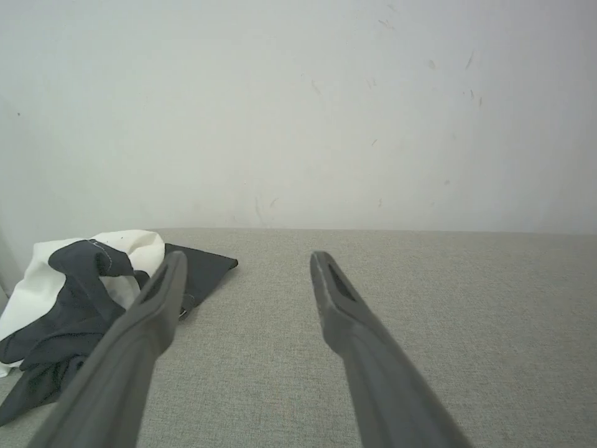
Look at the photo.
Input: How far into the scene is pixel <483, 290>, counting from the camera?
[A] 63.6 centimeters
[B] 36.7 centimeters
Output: B
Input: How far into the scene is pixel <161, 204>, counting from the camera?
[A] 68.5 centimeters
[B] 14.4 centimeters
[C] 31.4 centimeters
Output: A
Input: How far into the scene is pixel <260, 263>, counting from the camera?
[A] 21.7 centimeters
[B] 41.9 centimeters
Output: B
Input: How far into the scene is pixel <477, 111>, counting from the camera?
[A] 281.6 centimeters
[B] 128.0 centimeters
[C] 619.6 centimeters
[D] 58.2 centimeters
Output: D
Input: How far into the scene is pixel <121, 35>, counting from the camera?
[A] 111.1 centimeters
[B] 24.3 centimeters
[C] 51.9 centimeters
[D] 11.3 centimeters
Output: C
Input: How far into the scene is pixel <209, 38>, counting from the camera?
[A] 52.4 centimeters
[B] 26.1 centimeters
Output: A
